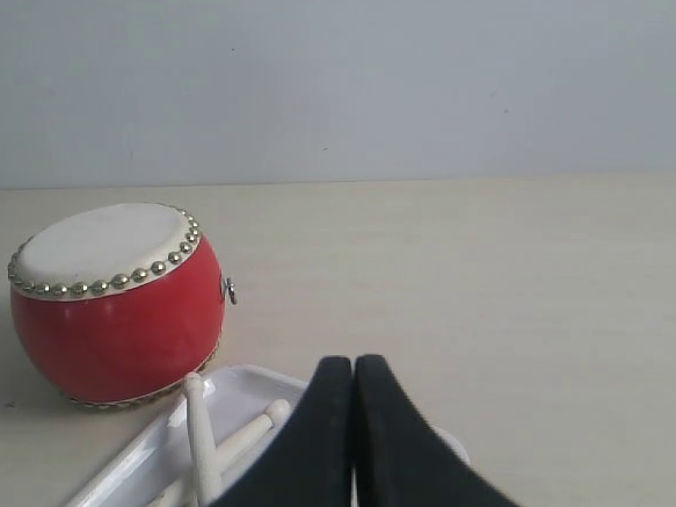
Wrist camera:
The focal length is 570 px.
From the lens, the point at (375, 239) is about 58 centimeters away.
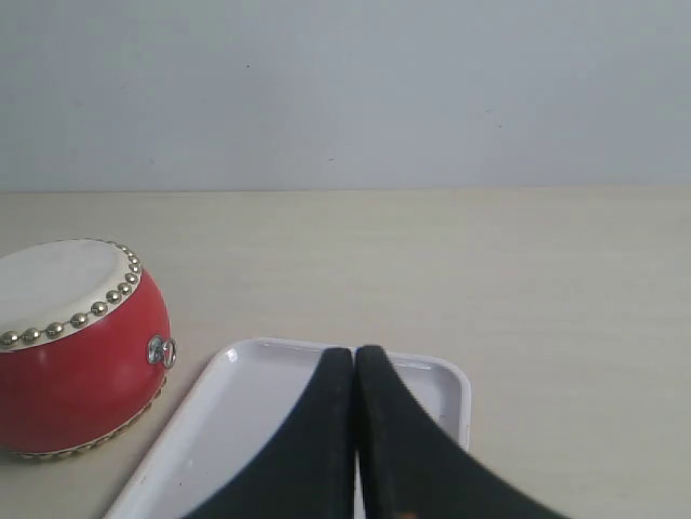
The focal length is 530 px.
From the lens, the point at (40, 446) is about 34 centimeters away.
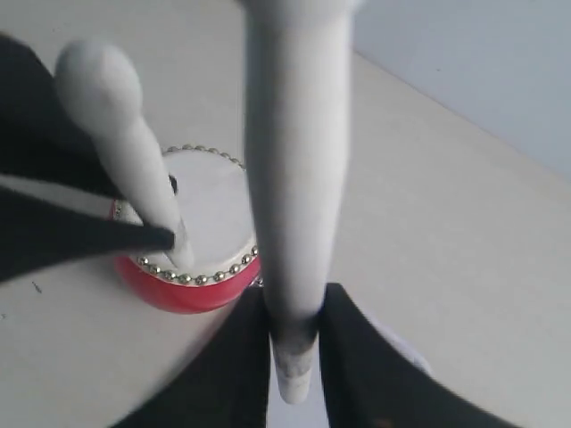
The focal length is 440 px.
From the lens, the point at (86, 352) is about 39 centimeters away.
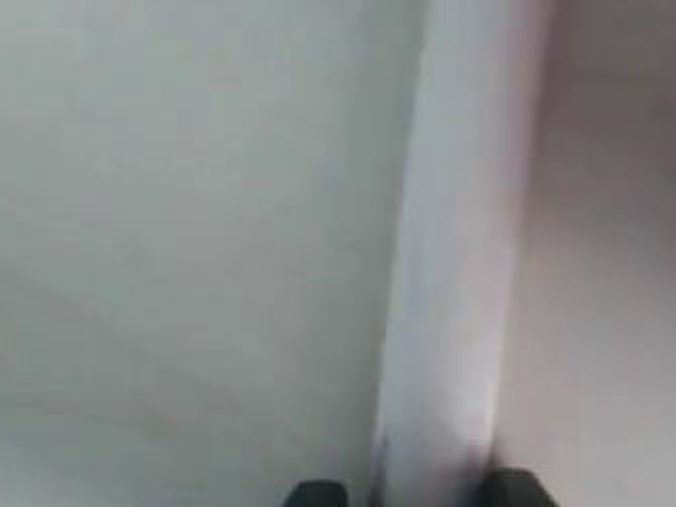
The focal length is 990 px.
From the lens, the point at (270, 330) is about 13 centimeters away.
